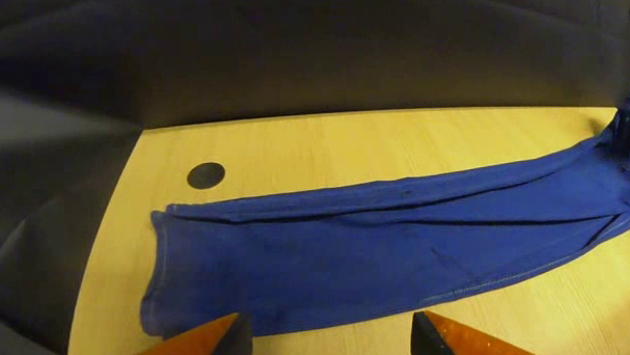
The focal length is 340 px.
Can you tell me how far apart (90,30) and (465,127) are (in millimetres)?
569

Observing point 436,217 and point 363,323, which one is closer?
point 363,323

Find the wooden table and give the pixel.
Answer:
[600,320]

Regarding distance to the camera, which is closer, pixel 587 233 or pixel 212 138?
pixel 587 233

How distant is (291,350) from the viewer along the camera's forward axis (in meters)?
0.255

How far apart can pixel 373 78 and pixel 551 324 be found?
422mm

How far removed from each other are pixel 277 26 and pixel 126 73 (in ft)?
0.696

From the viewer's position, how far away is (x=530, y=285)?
0.281 meters

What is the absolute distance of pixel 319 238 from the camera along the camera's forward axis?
35.2 cm

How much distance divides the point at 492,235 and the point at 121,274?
1.388ft

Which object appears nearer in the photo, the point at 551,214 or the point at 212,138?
the point at 551,214

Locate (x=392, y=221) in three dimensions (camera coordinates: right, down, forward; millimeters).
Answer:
(87, 57, 363)

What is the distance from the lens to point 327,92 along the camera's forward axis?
1.543 feet

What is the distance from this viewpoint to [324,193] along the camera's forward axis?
1.305 ft

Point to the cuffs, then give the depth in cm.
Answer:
(165, 278), 30.8 cm

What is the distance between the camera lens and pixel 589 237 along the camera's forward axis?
12.29 inches

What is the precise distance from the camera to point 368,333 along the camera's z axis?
10.45 inches

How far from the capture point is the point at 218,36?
348 millimetres

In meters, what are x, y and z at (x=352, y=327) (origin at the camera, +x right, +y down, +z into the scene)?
(0.032, 0.154, 0.271)
